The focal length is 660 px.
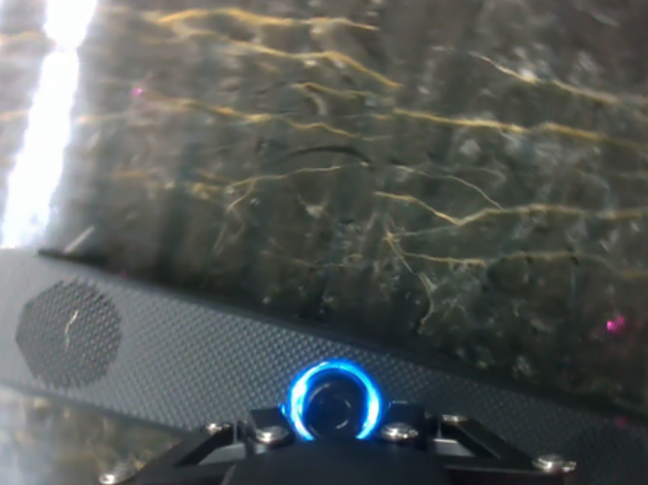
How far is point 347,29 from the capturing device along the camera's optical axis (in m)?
0.317

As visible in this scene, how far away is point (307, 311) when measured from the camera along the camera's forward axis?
1.089ft

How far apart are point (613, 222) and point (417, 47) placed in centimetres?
12.7

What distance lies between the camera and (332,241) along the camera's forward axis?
32.7 centimetres

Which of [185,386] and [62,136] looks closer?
[185,386]

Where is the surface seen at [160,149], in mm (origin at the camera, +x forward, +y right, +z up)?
(329, -81, 46)

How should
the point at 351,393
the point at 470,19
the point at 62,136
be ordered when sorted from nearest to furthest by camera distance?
the point at 351,393
the point at 470,19
the point at 62,136

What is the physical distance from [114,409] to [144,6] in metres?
0.189

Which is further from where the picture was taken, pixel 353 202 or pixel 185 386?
pixel 353 202

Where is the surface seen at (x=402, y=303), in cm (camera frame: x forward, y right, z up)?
(32.7, 3.9, -3.0)

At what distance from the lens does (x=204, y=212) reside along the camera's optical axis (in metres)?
0.331

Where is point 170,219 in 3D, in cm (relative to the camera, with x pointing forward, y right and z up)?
(33.2, -7.7, 1.1)

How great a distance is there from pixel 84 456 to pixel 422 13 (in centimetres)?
28.0

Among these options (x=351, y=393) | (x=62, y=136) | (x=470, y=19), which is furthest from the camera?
(x=62, y=136)

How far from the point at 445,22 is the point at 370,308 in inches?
5.65

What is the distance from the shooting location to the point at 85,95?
33.0cm

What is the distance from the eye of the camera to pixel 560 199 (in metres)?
0.316

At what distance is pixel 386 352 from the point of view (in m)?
0.276

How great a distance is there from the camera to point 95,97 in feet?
1.081

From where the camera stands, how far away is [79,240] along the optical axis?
33.7cm

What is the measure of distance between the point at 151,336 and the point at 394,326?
0.118 metres
